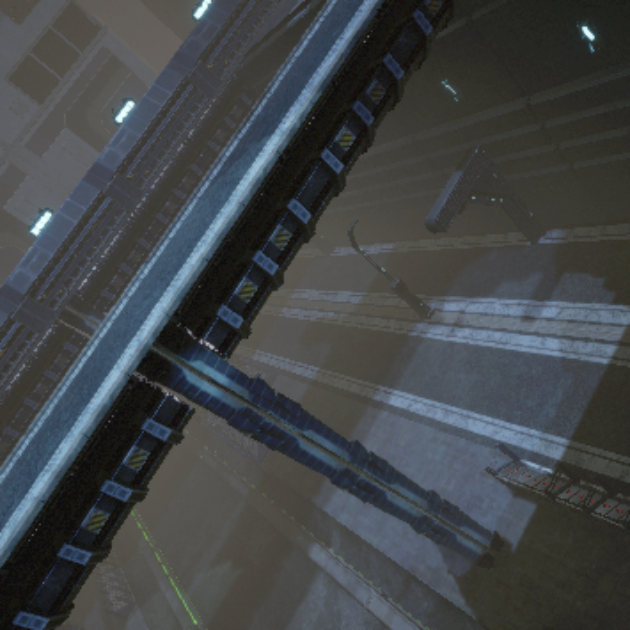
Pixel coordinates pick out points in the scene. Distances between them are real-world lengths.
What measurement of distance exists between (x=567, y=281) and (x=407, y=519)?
11.6 metres

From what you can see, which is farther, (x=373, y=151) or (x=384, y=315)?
(x=384, y=315)

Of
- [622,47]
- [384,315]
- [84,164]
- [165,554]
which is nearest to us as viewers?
[622,47]

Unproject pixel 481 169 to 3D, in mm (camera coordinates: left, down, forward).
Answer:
(-6338, -5339, 21488)

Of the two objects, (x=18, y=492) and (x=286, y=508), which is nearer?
(x=18, y=492)

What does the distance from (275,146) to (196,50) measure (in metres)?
17.0

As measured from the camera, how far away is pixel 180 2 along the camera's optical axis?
2098 inches

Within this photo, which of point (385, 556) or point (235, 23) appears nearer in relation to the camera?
point (385, 556)

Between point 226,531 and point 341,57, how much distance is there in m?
25.9

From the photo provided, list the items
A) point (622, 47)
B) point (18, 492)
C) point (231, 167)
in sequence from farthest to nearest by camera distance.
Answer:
point (622, 47)
point (231, 167)
point (18, 492)

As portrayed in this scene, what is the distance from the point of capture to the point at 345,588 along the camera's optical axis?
20.4 metres

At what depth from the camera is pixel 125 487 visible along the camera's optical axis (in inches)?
431

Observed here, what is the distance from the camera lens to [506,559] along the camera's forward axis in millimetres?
15637

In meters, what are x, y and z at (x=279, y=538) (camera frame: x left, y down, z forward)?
(1.65, 10.87, 26.65)

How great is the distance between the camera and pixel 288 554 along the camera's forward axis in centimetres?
2541

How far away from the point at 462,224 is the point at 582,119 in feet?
33.3

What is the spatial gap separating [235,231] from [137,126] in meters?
15.7

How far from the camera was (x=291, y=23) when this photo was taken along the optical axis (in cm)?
2218

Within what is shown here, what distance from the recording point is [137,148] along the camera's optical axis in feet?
82.4

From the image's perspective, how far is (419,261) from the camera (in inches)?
1172

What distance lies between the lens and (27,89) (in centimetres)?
4670

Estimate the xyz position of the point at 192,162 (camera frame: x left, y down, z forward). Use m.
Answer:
(5.29, -6.61, 27.22)

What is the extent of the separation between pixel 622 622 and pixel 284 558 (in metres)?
16.3
